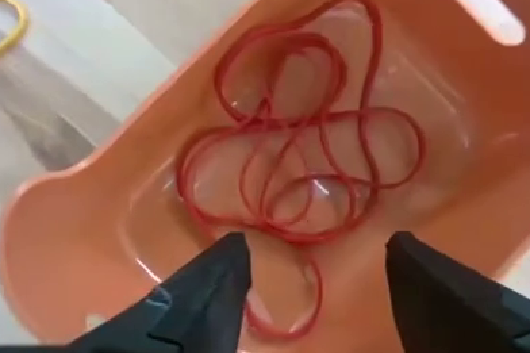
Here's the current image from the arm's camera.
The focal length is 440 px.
From the wrist camera view, is the orange basket at pixel (529, 171) on the gripper's left side?
=> no
How far away does the orange basket at pixel (529, 171) sit from the point where this was shot in centimeters? Tell me briefly.
=> The camera is 13.1 cm from the orange basket at pixel (529, 171).
